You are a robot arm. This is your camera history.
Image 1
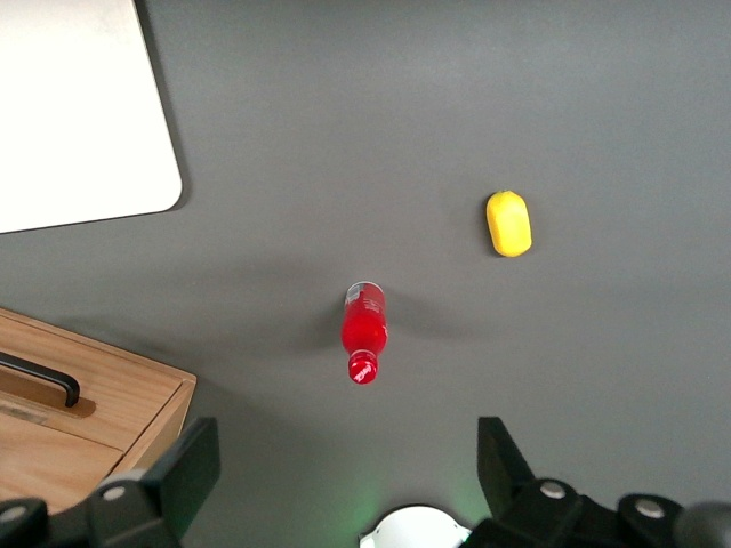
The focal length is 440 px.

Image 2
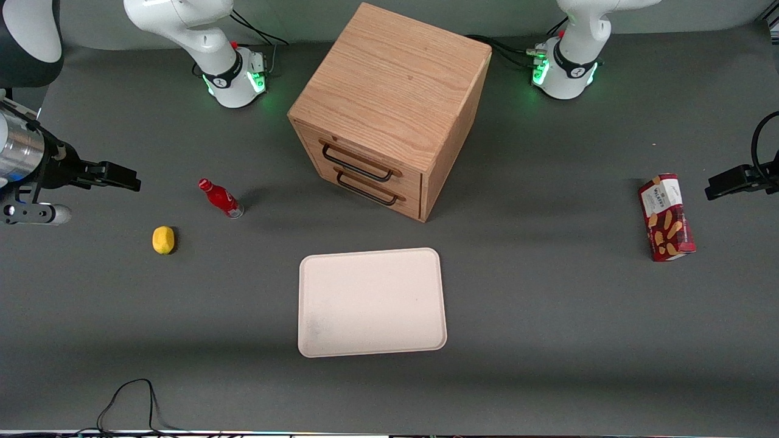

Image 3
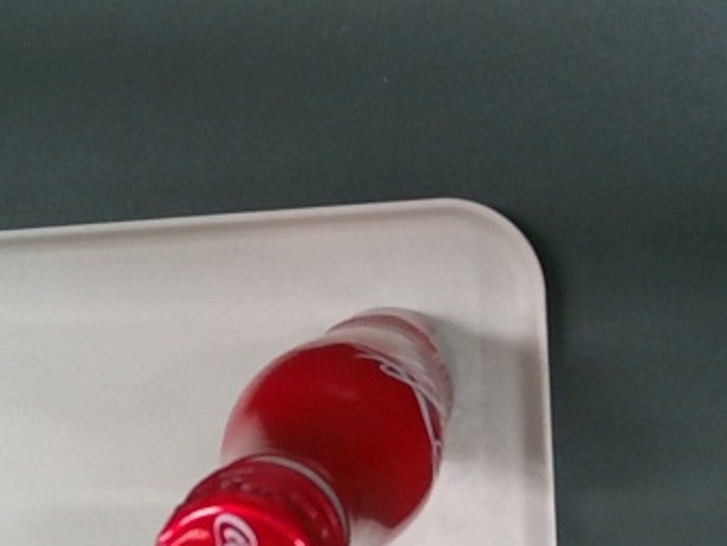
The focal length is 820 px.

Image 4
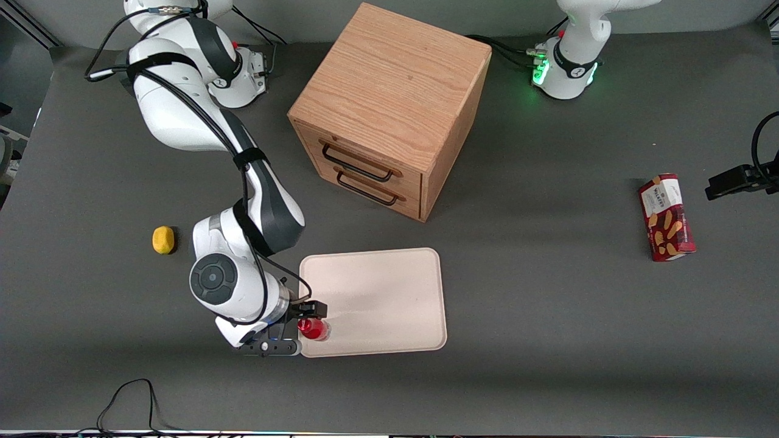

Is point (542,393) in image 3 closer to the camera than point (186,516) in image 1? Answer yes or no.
no

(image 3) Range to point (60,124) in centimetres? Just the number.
32

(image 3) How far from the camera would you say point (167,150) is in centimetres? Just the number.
31

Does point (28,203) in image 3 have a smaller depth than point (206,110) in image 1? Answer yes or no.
yes

